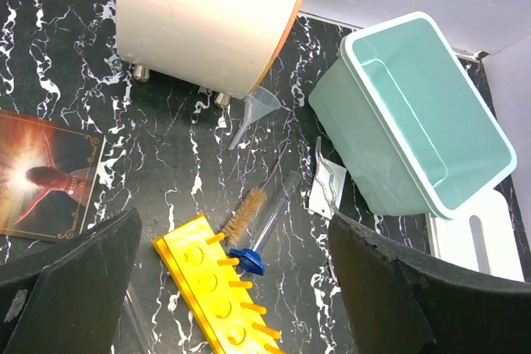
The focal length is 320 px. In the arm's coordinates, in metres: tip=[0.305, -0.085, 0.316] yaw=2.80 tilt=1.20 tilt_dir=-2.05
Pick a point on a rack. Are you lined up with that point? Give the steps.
Rack: pixel (213, 288)
Going straight down, the gripper lands at: (156, 255)
Gap right in the image ≈ 0.064 m
Gap up in the image ≈ -0.040 m
Image right, in the arm's axes = (cos(yaw), sin(yaw)) = (cos(2.80), sin(2.80)) = (-0.942, 0.335)
Image up, in the arm's axes = (-sin(yaw), cos(yaw)) = (-0.335, -0.942)
Move = gap right · image right + gap up · image up = 0.064 · (-0.942, 0.335) + (-0.040) · (-0.335, -0.942) = (-0.047, 0.059) m
New position = tip + move = (0.305, -0.085) + (-0.047, 0.059) = (0.258, -0.026) m
Length of the move = √((-0.047)² + 0.059²) = 0.075 m
Lined up (within 0.02 m)? 0.075 ≥ 0.02, so no
